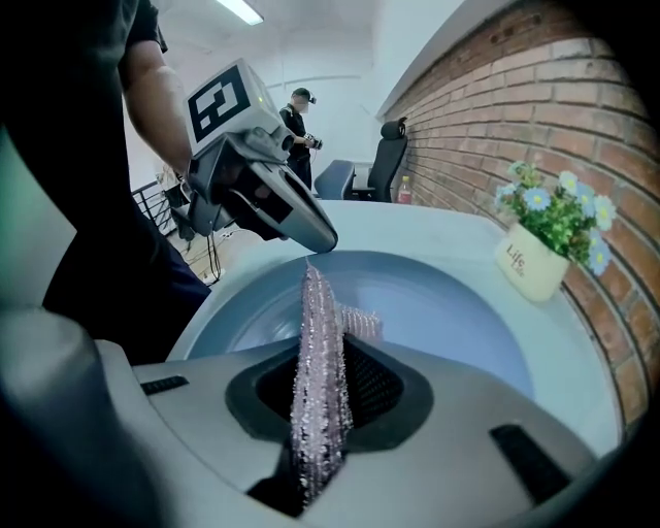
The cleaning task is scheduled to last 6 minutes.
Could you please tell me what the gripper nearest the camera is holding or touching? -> A sparkly, pinkish-silver textured item
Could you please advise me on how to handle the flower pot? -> Hold it gently around the pot and keep it upright, avoiding the flowers.
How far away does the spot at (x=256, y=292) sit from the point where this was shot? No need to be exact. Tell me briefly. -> Maybe 0.13 m.
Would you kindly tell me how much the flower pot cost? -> Sorry, I can't tell from the photo.
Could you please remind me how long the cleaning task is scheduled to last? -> 6 minutes
